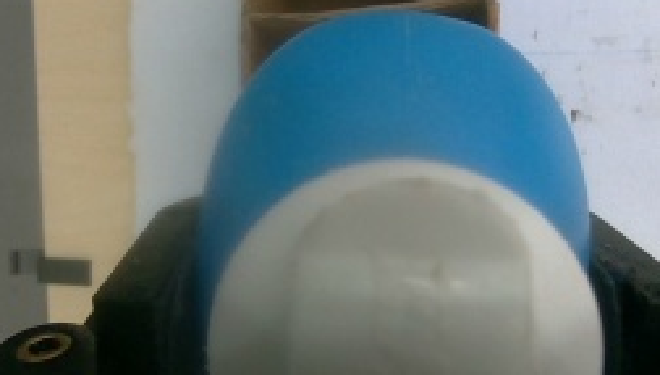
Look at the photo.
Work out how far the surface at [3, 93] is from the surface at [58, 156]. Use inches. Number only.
33.2
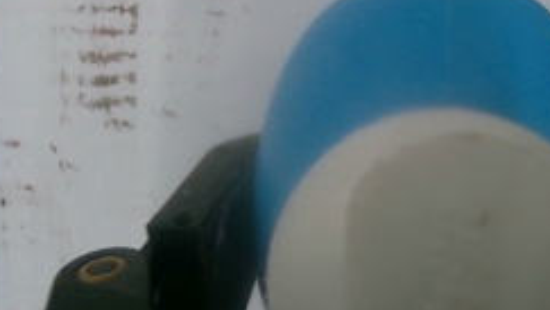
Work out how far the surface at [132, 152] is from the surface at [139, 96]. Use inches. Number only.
1.1
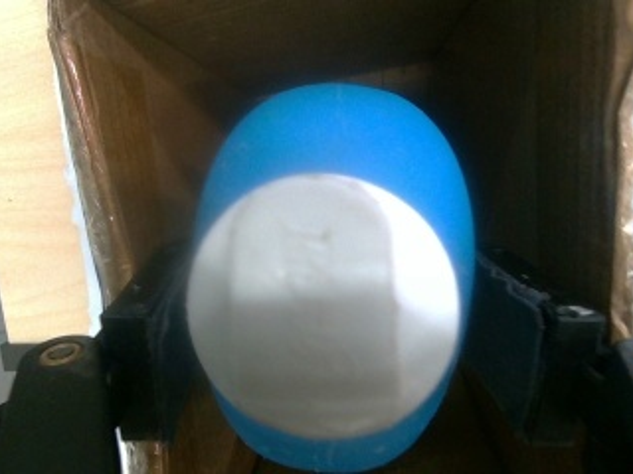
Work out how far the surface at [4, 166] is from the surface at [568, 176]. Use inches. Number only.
13.0
